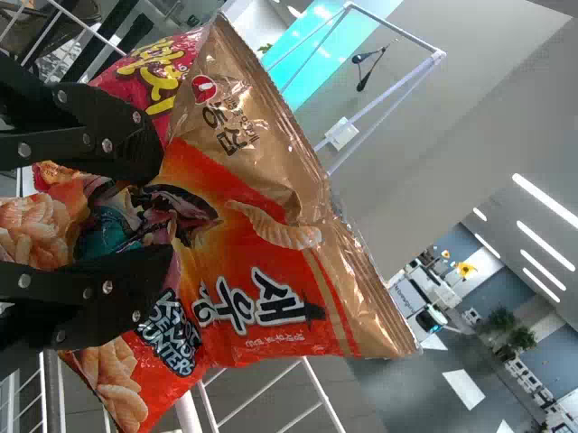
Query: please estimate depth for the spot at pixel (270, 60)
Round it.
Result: 2.1 m
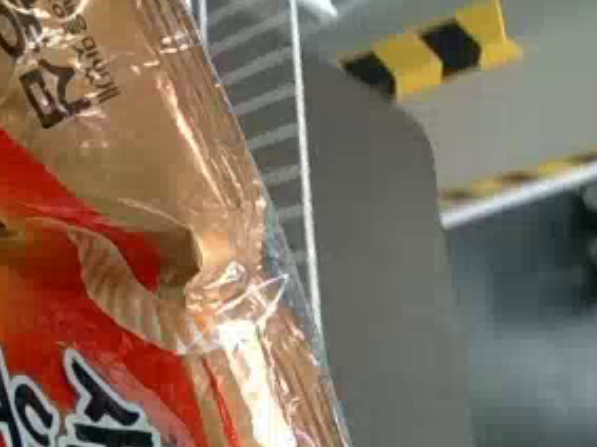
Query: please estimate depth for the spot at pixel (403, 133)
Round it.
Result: 1.3 m
